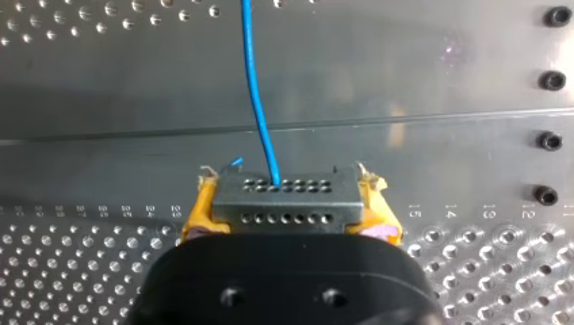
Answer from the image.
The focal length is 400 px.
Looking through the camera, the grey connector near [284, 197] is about 11.6 centimetres away.
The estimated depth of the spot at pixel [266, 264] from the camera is 8.0 centimetres.
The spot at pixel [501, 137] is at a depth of 21.8 centimetres.
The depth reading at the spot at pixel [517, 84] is 21.0 centimetres.
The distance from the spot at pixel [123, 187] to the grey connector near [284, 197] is 21.0 centimetres.
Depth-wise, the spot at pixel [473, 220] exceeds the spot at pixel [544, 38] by 3.3 centimetres.
